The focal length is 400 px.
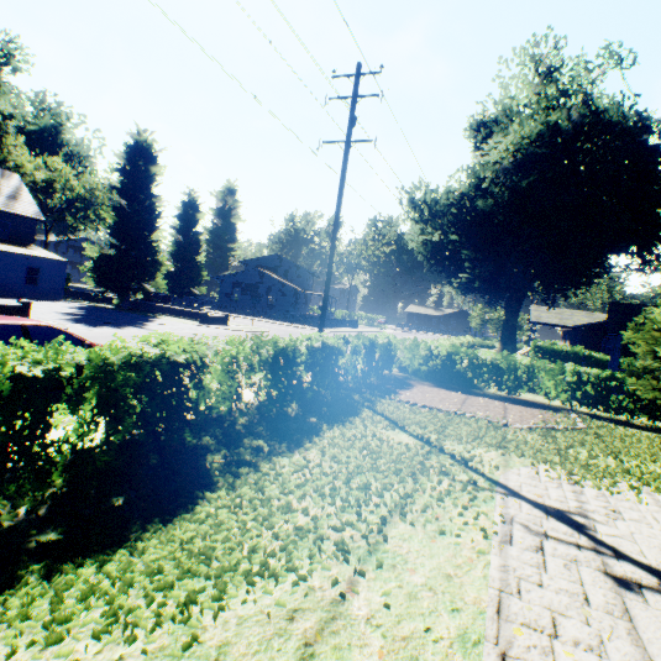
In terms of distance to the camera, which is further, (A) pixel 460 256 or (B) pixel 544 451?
(A) pixel 460 256

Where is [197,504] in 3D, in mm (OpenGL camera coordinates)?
(-1699, -2227, -5342)

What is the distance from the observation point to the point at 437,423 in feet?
35.1

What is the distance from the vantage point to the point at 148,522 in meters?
4.85

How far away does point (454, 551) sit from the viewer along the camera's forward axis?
196 inches

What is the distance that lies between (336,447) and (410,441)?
6.61ft

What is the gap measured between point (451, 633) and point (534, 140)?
97.5 feet

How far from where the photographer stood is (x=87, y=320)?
77.0 ft

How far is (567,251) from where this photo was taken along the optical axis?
90.5 feet

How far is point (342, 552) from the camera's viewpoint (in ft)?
15.3

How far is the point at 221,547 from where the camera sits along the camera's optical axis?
4.49 m

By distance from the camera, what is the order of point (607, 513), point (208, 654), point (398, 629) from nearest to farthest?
point (208, 654), point (398, 629), point (607, 513)

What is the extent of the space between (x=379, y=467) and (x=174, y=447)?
11.5 feet

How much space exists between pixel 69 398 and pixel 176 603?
651cm

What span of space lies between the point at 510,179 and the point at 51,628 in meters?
27.6

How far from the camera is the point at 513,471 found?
26.2 ft

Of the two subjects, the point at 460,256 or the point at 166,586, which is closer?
the point at 166,586

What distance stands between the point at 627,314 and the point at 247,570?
27772 mm

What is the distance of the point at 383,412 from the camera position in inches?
441

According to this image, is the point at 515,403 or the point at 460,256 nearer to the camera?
the point at 515,403

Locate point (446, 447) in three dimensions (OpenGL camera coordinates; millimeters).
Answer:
(2601, -2587, -8809)

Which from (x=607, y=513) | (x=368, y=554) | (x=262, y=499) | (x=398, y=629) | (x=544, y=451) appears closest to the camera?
(x=398, y=629)

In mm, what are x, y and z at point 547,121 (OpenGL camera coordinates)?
(14349, 13759, -24490)
